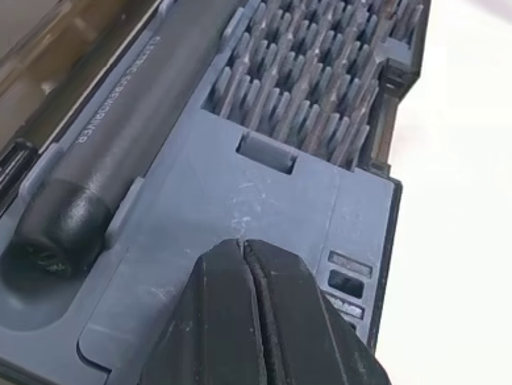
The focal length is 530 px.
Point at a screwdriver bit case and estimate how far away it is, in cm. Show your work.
Location: (288, 172)
Opposite edges: (98, 86), (382, 299)
Span in pixels = √((382 - 98)² + (299 - 86)²) = 355 px
Physical span ≈ 8.0 cm
Distance from the camera = focal length · physical span / span in pixels = 530 · 8.0 / 355 = 11.9 cm
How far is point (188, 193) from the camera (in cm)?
11.5
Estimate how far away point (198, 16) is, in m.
0.141
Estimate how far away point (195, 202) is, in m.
0.114
